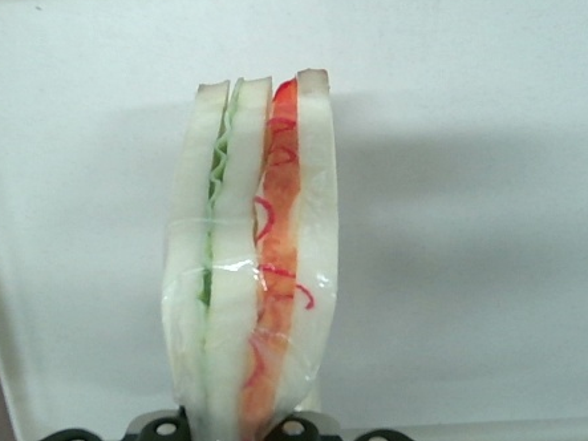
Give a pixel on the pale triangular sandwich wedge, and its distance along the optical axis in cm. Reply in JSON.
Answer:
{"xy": [254, 296], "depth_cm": 13.5}

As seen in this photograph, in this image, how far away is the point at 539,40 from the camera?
0.24m

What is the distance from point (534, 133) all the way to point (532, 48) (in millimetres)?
39

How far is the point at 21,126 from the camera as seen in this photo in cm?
24.4

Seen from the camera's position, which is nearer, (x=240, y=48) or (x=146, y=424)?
(x=146, y=424)

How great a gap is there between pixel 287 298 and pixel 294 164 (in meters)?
0.05

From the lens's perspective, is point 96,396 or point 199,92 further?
point 96,396

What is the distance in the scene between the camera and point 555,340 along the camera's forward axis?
282 mm

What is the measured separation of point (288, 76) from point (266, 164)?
91 millimetres

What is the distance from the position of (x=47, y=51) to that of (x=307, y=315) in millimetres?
184

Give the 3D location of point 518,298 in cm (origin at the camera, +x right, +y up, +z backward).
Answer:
(11.9, -4.1, -27.4)

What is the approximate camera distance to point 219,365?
0.13m

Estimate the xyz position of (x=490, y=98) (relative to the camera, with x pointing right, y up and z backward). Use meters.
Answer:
(0.092, 0.057, -0.243)

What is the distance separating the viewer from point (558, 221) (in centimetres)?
26.1

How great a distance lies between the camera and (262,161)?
16.4cm

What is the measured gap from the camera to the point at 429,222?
260mm

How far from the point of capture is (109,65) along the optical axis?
0.776ft

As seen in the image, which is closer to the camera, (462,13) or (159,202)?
(462,13)
